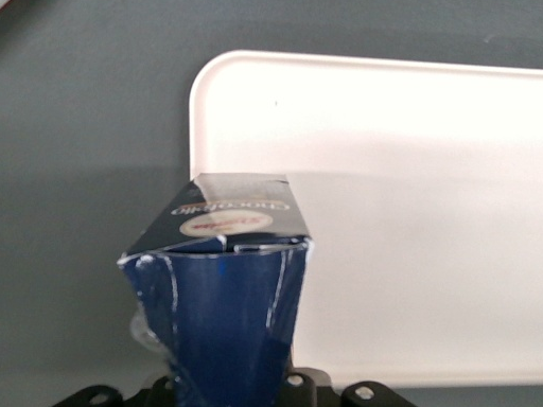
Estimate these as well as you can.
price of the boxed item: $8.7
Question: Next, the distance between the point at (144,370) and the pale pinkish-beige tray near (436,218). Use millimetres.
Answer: 241

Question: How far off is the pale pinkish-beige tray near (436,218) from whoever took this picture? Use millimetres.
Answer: 294

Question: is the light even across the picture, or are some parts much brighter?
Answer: uneven, very bright upper right

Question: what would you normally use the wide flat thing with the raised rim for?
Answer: holding or carrying things

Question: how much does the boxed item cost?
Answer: the boxed item costs $8.7.

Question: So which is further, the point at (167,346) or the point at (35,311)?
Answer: point at (35,311)

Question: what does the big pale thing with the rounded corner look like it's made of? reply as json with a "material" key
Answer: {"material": "plastic"}

